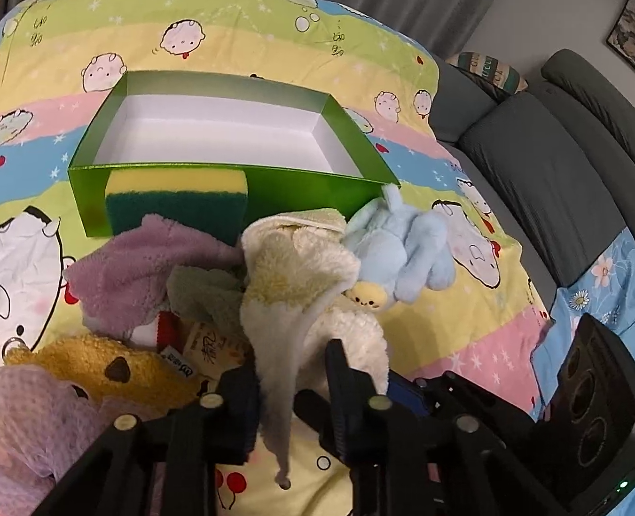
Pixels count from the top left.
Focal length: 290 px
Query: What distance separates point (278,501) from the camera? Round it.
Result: Its depth is about 0.13 m.
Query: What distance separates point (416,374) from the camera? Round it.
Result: Its depth is about 0.23 m.
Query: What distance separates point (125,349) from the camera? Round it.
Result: Its depth is about 0.12 m.
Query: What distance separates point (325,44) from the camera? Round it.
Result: Its depth is about 0.46 m.
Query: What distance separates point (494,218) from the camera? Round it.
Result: Its depth is about 0.54 m.
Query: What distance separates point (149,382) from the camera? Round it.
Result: Its depth is about 0.12 m.
